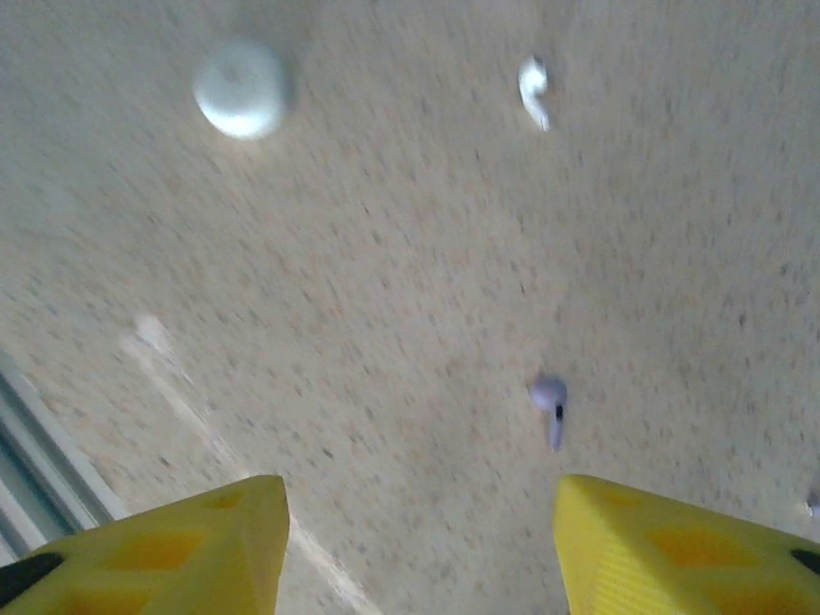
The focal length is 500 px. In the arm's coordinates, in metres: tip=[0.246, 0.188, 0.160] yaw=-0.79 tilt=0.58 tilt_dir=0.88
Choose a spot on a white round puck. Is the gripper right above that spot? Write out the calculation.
White round puck: pixel (240, 87)
Spot straight below the gripper: (438, 420)
Error right in the picture ~ -0.097 m
Error up in the picture ~ 0.166 m
Picture right, in the arm's axes = (cos(yaw), sin(yaw)) = (cos(-0.79), sin(-0.79)) = (0.704, -0.710)
Picture up, in the arm's axes = (-sin(yaw), cos(yaw)) = (0.710, 0.704)
Move = error right * picture right + error up * picture up = -0.097 * (0.704, -0.710) + 0.166 * (0.710, 0.704) = (0.050, 0.186) m
Target = tip + move = (0.246, 0.188) + (0.050, 0.186) = (0.296, 0.374) m
Length of the move = sqrt(0.050**2 + 0.186**2) = 0.193 m
Lined up (within 0.02 m)? 0.193 >= 0.02, so no
